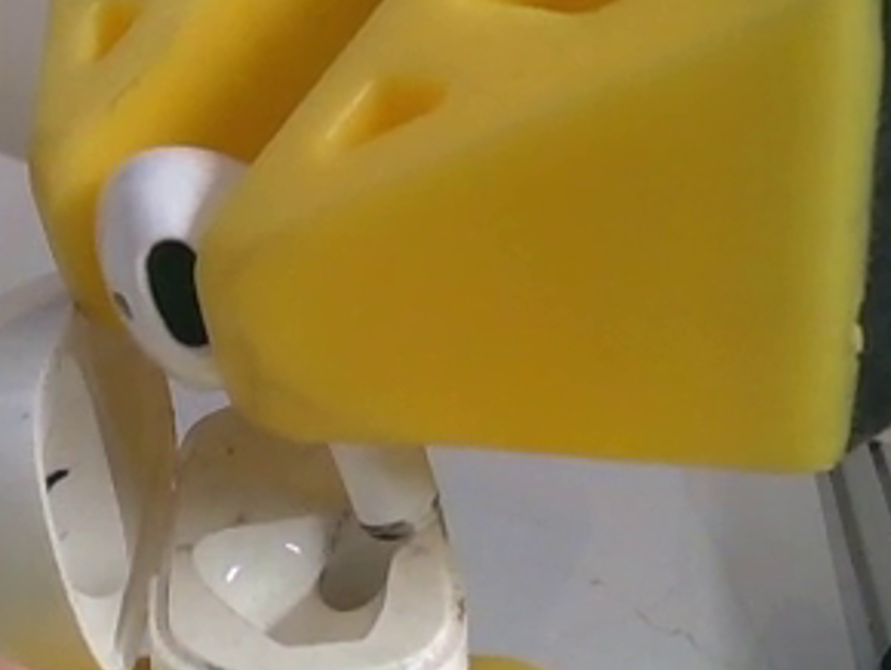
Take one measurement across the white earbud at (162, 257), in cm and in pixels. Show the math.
Physical size ≈ 1.3 cm
Endpoints: (152, 358), (174, 147)
Size in pixels = sqrt((174 - 152)^2 + (358 - 147)^2) = 212 px
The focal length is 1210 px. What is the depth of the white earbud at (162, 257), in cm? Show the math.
Depth = focal length * physical size / size in pixels = 1210 * 1.3 / 212 = 7.4 cm
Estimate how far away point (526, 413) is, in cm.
7.1
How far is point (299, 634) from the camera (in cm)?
7.2
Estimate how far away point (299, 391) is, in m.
0.070
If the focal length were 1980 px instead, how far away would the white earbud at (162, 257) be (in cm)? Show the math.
Depth = focal length * physical size / size in pixels = 1980 * 1.3 / 212 = 12.1 cm
